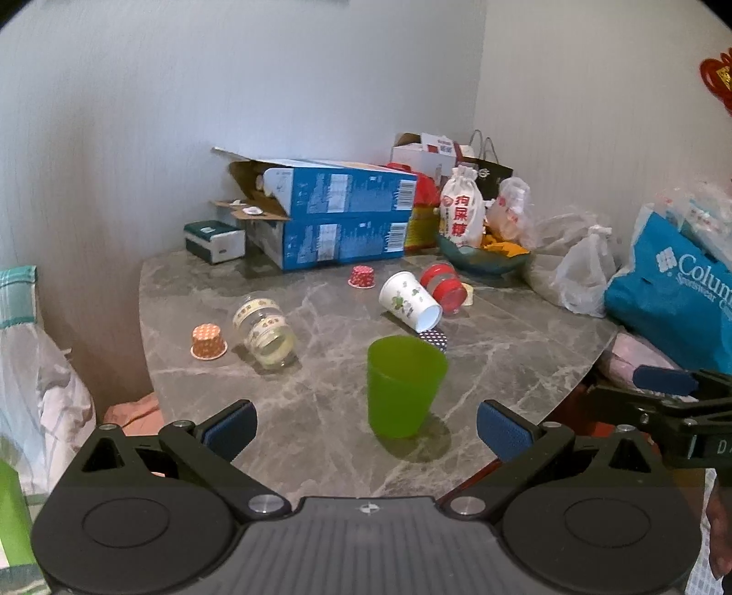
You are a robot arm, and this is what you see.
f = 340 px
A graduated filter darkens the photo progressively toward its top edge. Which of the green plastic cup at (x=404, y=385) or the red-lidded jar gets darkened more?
the red-lidded jar

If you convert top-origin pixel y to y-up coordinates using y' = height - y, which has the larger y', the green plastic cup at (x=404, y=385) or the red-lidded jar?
the red-lidded jar

